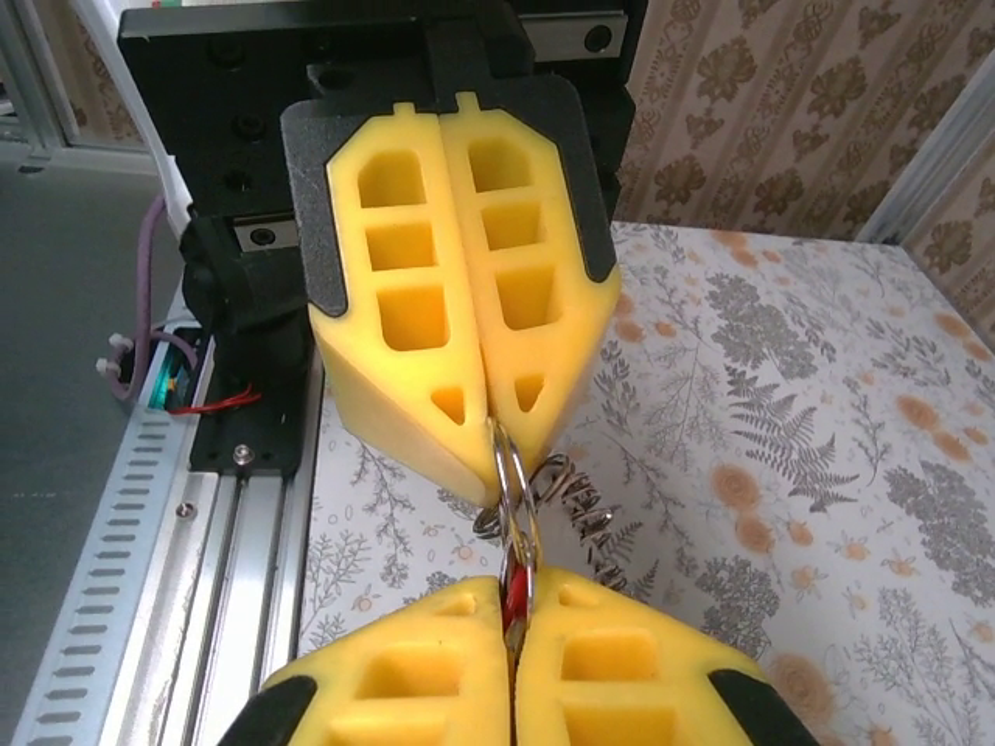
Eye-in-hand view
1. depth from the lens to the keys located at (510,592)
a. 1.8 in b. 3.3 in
b
